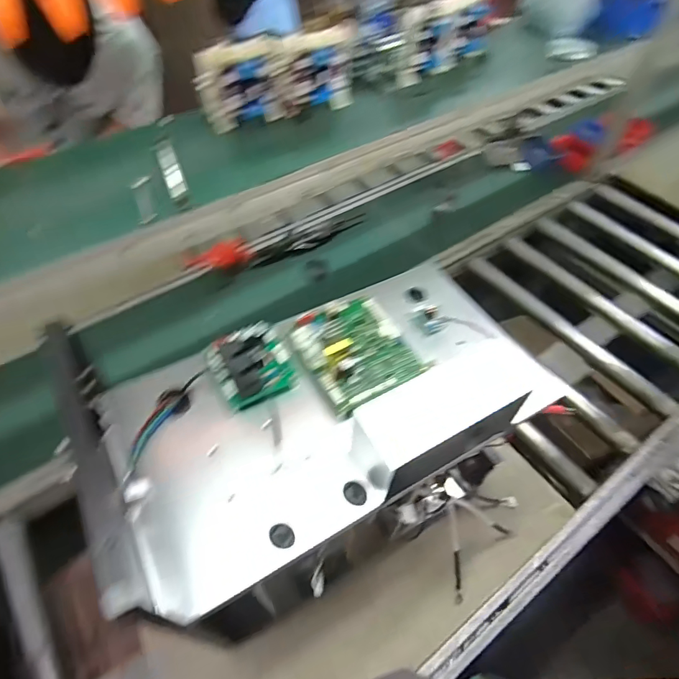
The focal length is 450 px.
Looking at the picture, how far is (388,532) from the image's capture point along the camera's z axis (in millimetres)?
736

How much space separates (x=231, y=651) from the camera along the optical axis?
2.063 ft

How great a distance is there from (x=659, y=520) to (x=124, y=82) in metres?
1.807

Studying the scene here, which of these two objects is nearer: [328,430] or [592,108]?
[328,430]

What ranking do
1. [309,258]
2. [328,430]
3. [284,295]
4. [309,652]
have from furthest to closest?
[309,258] → [284,295] → [309,652] → [328,430]

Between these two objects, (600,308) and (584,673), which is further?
(584,673)

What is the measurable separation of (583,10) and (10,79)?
4.575 feet

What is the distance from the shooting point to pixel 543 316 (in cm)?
112.4

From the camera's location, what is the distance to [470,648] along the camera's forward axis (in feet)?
2.268

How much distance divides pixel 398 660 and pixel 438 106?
1115 mm

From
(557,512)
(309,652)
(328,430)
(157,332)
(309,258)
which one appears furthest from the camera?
(309,258)

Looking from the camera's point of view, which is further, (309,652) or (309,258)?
(309,258)

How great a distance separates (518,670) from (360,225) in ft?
5.192

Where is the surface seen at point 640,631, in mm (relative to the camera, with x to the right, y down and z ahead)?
(893, 865, 1330)

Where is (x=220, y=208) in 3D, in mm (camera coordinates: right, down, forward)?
(-191, -210, 720)

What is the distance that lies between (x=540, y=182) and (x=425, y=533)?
43.52 inches

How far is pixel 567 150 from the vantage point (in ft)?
4.917

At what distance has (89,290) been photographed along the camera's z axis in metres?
0.899

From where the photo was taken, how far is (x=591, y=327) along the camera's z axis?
1224 mm

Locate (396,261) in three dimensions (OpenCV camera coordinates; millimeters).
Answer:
(151, -208, 1195)

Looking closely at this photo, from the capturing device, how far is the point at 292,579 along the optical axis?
0.691 metres

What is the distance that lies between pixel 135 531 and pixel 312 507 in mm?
179

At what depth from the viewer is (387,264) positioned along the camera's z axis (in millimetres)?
1187
